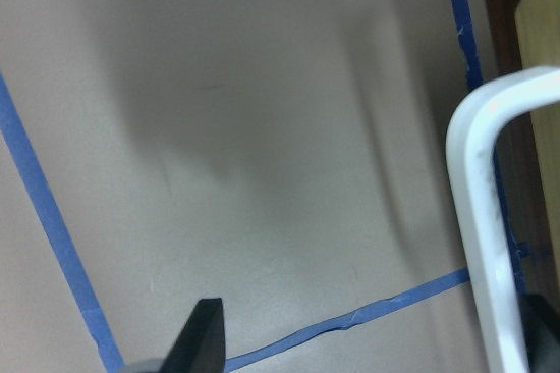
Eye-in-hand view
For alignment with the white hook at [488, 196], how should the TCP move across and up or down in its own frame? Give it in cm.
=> Lining the jaws up with the white hook at [488, 196] requires a translation of 4.4 cm to the right and 3.5 cm up.
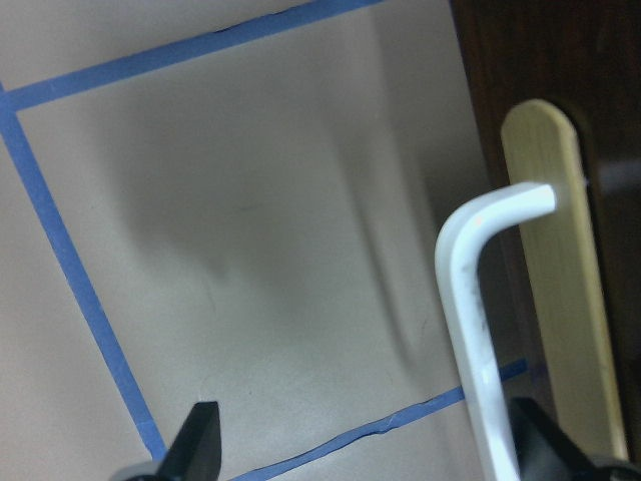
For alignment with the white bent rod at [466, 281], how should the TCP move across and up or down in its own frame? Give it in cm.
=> Lining the jaws up with the white bent rod at [466, 281] requires a translation of 3.5 cm to the right and 4.5 cm up.
